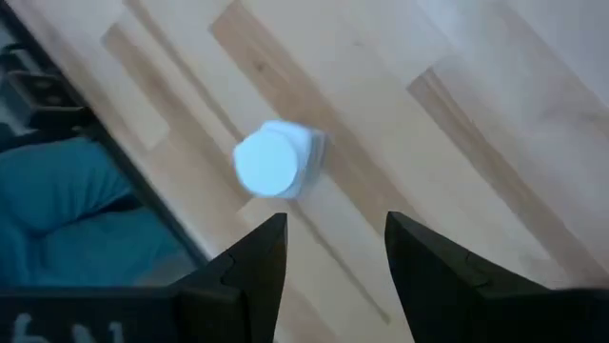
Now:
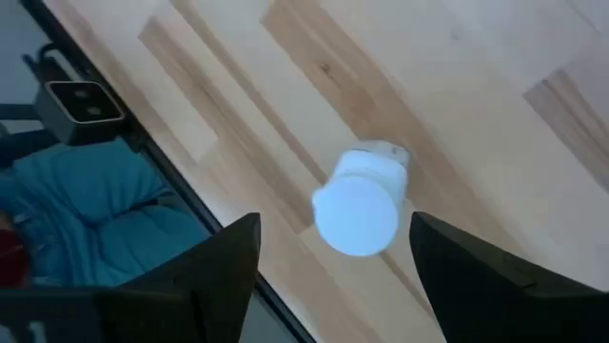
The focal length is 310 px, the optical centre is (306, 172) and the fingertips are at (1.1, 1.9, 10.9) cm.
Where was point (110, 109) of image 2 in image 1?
[69, 100]
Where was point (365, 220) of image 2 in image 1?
[273, 165]
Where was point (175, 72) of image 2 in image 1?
[133, 71]
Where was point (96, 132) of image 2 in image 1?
[54, 121]
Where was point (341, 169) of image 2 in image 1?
[260, 132]
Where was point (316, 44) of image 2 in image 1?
[252, 48]
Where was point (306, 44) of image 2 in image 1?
[245, 47]
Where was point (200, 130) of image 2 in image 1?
[153, 121]
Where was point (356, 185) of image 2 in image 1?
[267, 138]
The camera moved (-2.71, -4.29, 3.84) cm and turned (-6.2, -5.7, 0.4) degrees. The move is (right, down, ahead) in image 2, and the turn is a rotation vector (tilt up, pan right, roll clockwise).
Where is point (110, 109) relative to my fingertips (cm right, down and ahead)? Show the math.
In image 1: (69, 100)
Lens distortion: small
Without the rotation = (69, 100) rotated by (6.2, 5.7, -0.4) degrees = (108, 71)
Parallax in y = 71 - 109 = -38 px
Pixels from centre = 71 - 172 = -101 px
Depth = (focal length · move down - pixels from centre · move ahead) / parallax = (310 · (-4.29) - (-101) · 3.84) / (-38) = (-1329.9 - (-387.84)) / (-38) = -942.06 / (-38) = 24.8 cm
Right of the camera ≈ -15.9 cm
Down from the camera ≈ -5.2 cm
From the fingertips = (right, down, depth) - fingertips = (-15.9, -5.2, 24.8) - (1.1, 1.9, 10.9) = (-17.0, -7.1, 13.9) cm
Between the fingers? no
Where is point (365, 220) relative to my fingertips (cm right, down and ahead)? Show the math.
In image 1: (273, 165)
Lens distortion: small
Without the rotation = (273, 165) rotated by (6.2, 5.7, -0.4) degrees = (304, 131)
Parallax in y = 131 - 220 = -89 px
Pixels from centre = 131 - 172 = -41 px
Depth = (focal length · move down - pixels from centre · move ahead) / parallax = (310 · (-4.29) - (-41) · 3.84) / (-89) = (-1329.9 - (-157.44)) / (-89) = -1172.46 / (-89) = 13.2 cm
Right of the camera = (x - centre x) · depth / focal length = (365 - 306) · 13.2 / 310 = 2.5 cm
Down from the camera = (y - centre y) · depth / focal length = (220 - 172) · 13.2 / 310 = 2.0 cm
From the fingertips = (right, down, depth) - fingertips = (2.5, 2.0, 13.2) - (1.1, 1.9, 10.9) = (1.4, 0.1, 2.3) cm
Between the fingers? no
